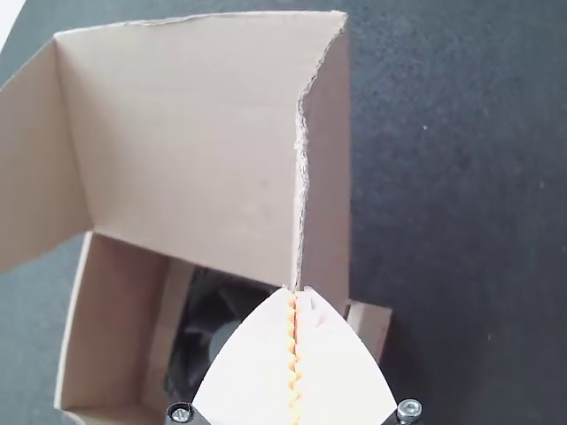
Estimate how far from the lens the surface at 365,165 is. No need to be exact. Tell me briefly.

About 32 cm from the camera.

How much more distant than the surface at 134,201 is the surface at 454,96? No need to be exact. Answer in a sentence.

The gap is 6 cm.

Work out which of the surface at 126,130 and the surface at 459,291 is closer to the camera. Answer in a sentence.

It looks like the surface at 126,130 is nearer.

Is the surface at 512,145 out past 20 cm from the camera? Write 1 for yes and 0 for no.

1

